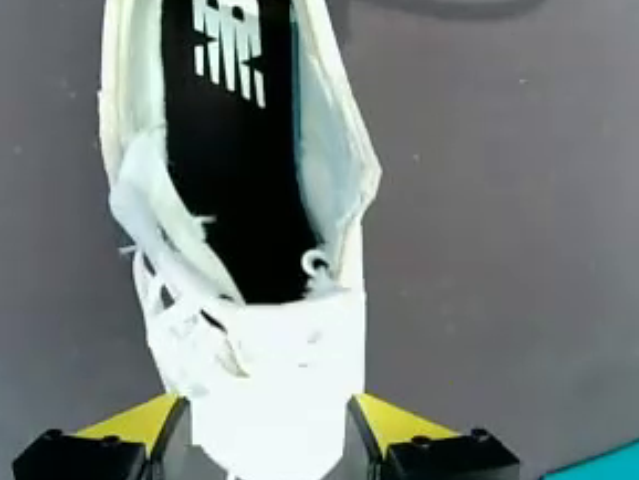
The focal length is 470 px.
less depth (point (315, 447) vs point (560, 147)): point (315, 447)
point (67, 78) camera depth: 21cm
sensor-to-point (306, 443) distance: 20cm
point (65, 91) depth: 21cm
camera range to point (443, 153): 24cm
